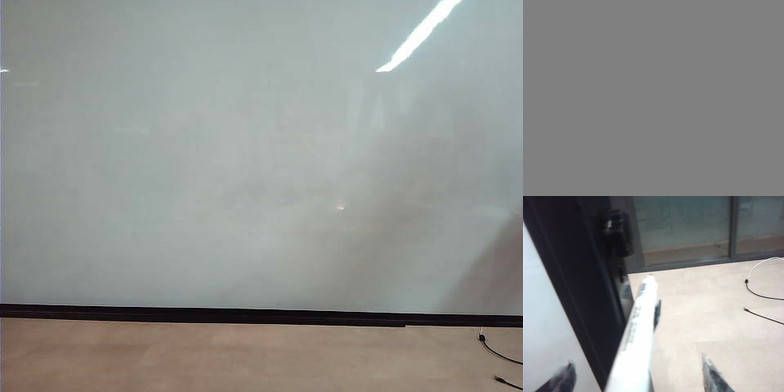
How far up or down in the gripper frame must the TCP shift to be aligned with the pen at x=639, y=323? Use millimeters.
Up: 21 mm
remaining TCP advance to the pen at x=639, y=323? Use millimeters.
9 mm
